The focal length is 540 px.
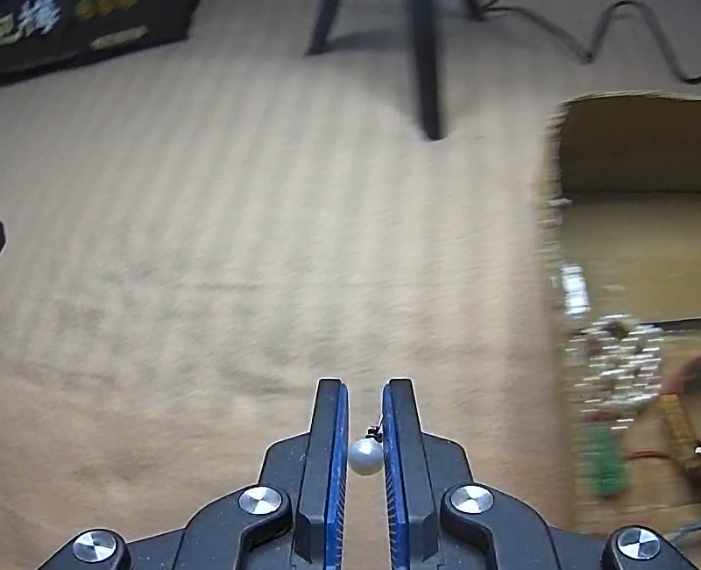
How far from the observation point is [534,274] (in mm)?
244

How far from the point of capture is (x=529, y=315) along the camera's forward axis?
9.22 inches

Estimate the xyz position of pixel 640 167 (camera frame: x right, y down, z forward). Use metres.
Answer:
(0.146, -0.058, 0.239)

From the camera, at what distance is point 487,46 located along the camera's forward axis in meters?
0.339

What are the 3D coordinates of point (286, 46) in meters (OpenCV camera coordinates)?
(-0.048, -0.172, 0.362)

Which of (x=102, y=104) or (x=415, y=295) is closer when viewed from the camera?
(x=415, y=295)

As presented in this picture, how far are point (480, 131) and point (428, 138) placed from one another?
3.1 centimetres

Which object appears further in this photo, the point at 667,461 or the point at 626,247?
the point at 626,247

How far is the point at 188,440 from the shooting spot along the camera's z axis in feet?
0.733

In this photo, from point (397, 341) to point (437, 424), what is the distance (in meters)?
0.042

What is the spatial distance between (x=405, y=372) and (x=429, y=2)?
193mm

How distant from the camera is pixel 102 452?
0.735 feet

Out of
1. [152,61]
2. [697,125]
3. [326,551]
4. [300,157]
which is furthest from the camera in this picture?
[152,61]

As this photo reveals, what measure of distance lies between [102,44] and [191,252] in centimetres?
23.7

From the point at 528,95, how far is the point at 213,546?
315mm

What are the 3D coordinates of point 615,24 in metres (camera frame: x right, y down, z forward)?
(0.200, -0.195, 0.337)

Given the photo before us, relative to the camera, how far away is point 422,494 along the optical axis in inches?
3.16

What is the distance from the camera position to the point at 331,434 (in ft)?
0.322

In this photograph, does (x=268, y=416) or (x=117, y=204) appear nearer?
(x=268, y=416)

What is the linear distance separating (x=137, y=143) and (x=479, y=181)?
220 mm

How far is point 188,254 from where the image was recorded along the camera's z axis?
275mm

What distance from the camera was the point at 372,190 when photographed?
283 millimetres

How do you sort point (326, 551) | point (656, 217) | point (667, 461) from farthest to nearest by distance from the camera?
1. point (656, 217)
2. point (667, 461)
3. point (326, 551)
